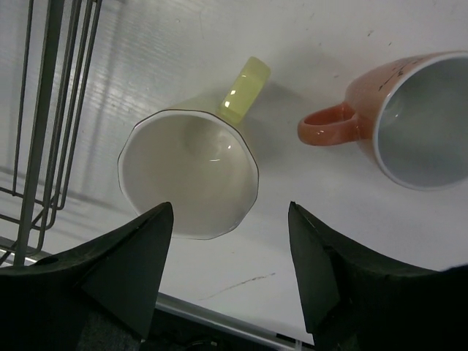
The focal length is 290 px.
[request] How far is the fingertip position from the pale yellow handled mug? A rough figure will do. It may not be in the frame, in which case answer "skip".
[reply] 105 mm
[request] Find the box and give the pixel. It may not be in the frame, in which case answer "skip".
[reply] skip
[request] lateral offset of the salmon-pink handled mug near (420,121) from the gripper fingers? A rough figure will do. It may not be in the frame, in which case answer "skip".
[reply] 149 mm right
